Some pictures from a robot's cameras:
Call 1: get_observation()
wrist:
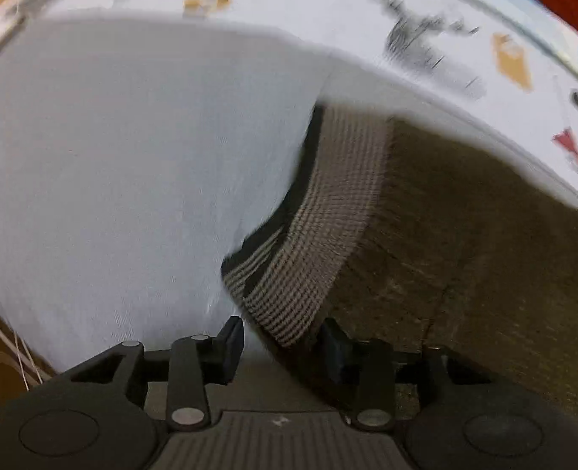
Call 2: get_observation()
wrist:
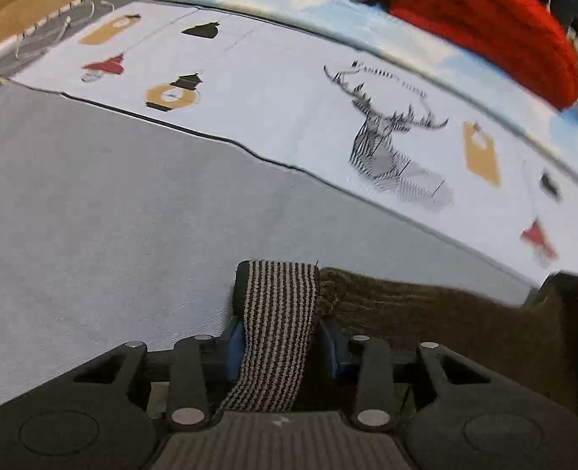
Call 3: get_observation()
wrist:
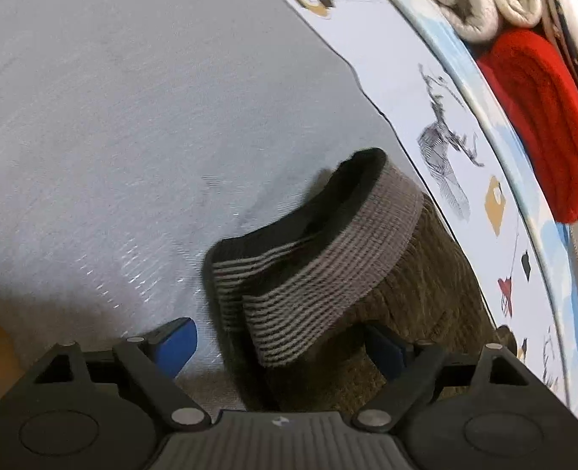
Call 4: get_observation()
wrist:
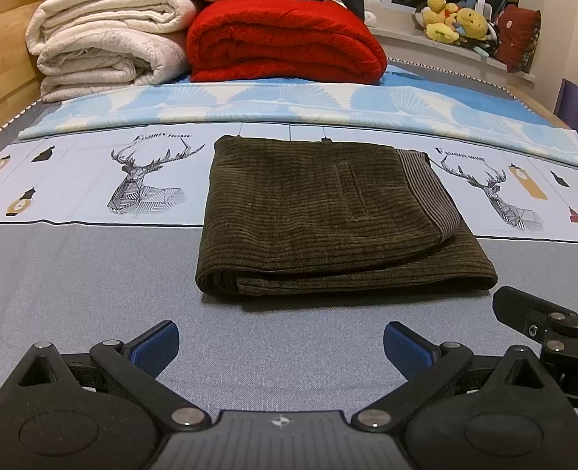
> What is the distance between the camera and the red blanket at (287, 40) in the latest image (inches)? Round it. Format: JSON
{"result_in": 29}
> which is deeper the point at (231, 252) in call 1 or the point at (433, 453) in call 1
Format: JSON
{"result": "point at (231, 252) in call 1"}
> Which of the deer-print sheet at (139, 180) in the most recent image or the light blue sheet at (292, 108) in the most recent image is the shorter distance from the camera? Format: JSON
{"result": "deer-print sheet"}
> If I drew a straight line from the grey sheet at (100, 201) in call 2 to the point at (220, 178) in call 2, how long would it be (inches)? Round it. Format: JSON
{"result_in": 4}
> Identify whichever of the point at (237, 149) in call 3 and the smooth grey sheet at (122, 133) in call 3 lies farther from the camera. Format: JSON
{"result": "point at (237, 149) in call 3"}
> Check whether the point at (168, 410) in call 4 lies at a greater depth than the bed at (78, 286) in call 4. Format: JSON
{"result": false}
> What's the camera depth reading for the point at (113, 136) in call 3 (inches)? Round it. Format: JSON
{"result_in": 6}
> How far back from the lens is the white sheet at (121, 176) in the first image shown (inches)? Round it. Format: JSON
{"result_in": 9}
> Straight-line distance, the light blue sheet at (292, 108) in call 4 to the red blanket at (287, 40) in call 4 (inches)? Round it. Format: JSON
{"result_in": 9}
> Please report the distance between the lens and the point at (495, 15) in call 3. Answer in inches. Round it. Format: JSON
{"result_in": 20}
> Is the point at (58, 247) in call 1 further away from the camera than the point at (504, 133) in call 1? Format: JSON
{"result": false}
